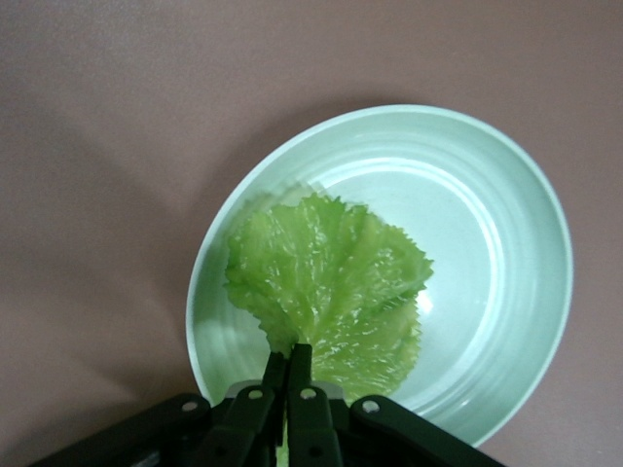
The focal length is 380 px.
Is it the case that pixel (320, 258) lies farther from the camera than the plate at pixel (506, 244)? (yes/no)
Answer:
no
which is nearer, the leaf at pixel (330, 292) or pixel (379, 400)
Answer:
pixel (379, 400)
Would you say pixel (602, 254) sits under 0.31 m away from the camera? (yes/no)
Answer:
yes
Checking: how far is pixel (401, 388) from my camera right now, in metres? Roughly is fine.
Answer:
0.22
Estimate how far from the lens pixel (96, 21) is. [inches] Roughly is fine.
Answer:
6
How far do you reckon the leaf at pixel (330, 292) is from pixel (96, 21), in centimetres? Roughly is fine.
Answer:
15
